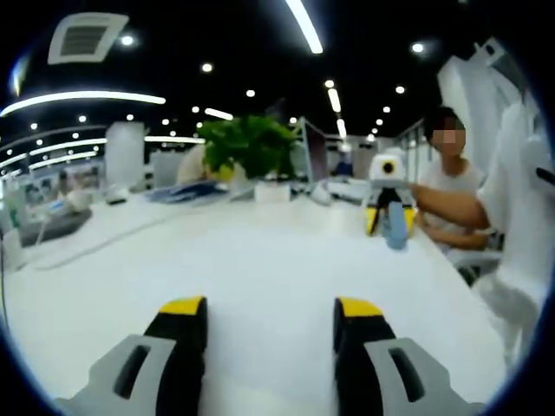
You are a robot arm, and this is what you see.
If you measured from the camera, would the spot at pixel 162,200 or the spot at pixel 124,273 be closer?
The spot at pixel 124,273
Report the depth value at the spot at pixel 408,128.
Approximately 410.0 centimeters
Tell me the distance from the camera to the spot at pixel 428,242.
Approximately 21.7 centimeters
